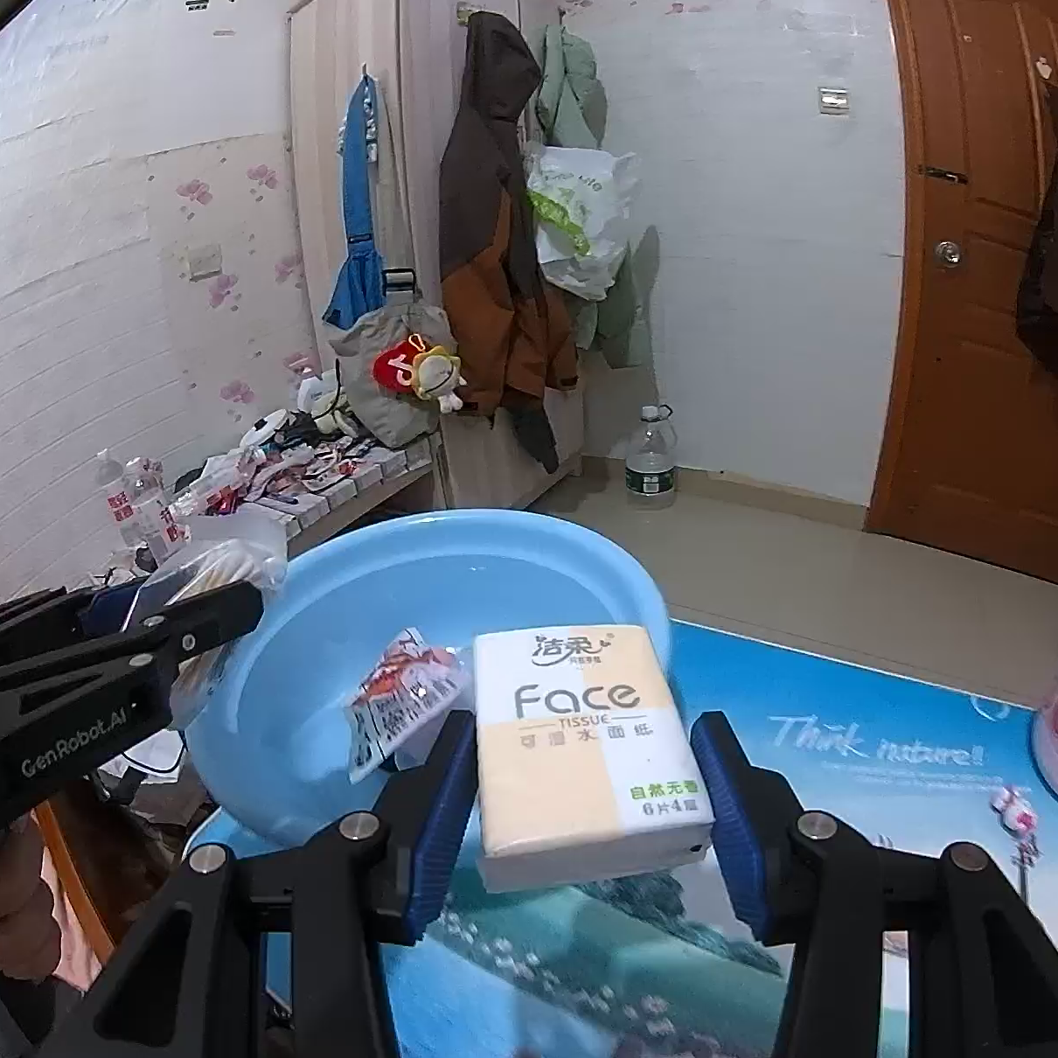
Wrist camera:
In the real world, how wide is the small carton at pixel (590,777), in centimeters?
4.2 cm wide.
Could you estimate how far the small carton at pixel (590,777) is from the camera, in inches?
The small carton at pixel (590,777) sits about 3.8 in away.
